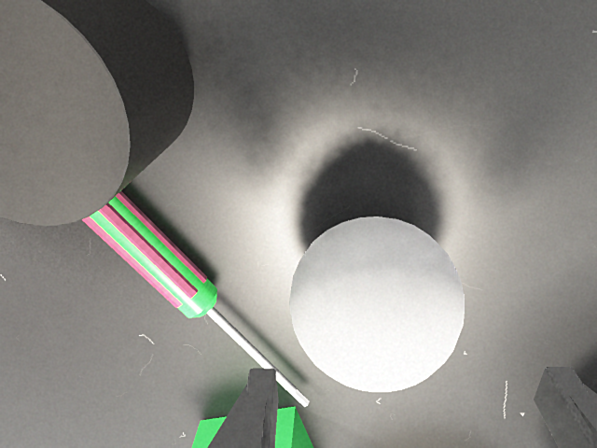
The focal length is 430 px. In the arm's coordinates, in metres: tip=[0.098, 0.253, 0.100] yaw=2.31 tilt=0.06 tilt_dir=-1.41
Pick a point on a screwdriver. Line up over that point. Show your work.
Screwdriver: pixel (169, 270)
Where the gripper would land: (402, 362)
Gap right in the image ≈ -0.080 m
Gap up in the image ≈ 0.001 m
Image right, in the arm's axes = (cos(yaw), sin(yaw)) = (cos(2.31), sin(2.31)) = (-0.674, 0.739)
Image up, in the arm's axes = (-sin(yaw), cos(yaw)) = (-0.739, -0.674)
Move = gap right * image right + gap up * image up = -0.080 * (-0.674, 0.739) + 0.001 * (-0.739, -0.674) = (0.053, -0.060) m
Target = tip + move = (0.098, 0.253) + (0.053, -0.060) = (0.151, 0.193) m
Distance to move = sqrt(0.053^2 + (-0.060)^2) = 0.080 m
Lined up before moving (within 0.02 m)? 0.080 >= 0.02, so no
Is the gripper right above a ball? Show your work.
Ball: pixel (377, 304)
Where the gripper would land: (402, 362)
Gap right in the image ≈ -0.008 m
Gap up in the image ≈ 0.015 m
Image right, in the arm's axes = (cos(yaw), sin(yaw)) = (cos(2.31), sin(2.31)) = (-0.674, 0.739)
Image up, in the arm's axes = (-sin(yaw), cos(yaw)) = (-0.739, -0.674)
Move = gap right * image right + gap up * image up = -0.008 * (-0.674, 0.739) + 0.015 * (-0.739, -0.674) = (-0.006, -0.016) m
Target = tip + move = (0.098, 0.253) + (-0.006, -0.016) = (0.092, 0.237) m
Distance to move = sqrt((-0.006)^2 + (-0.016)^2) = 0.017 m
Lined up (within 0.02 m)? 0.017 < 0.02, so yes
